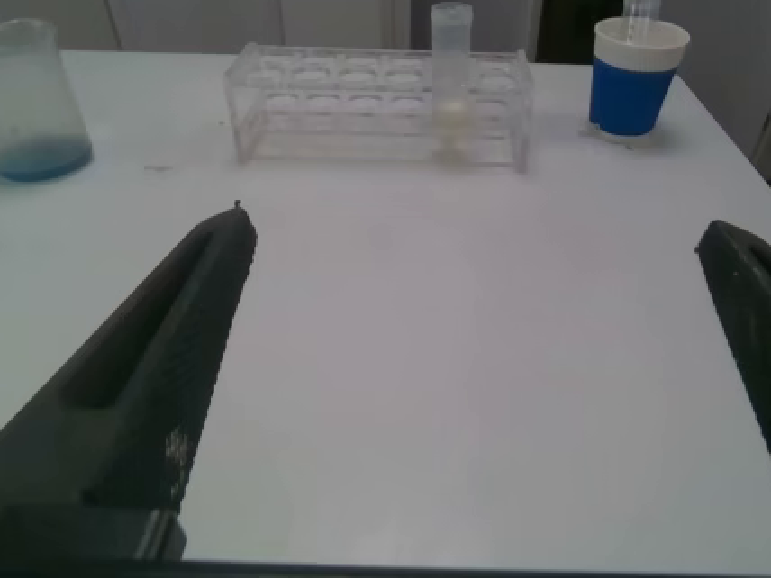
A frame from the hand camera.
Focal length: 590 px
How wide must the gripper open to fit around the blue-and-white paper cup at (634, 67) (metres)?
roughly 0.064 metres
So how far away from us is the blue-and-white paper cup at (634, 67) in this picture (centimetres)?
roughly 47.8 centimetres
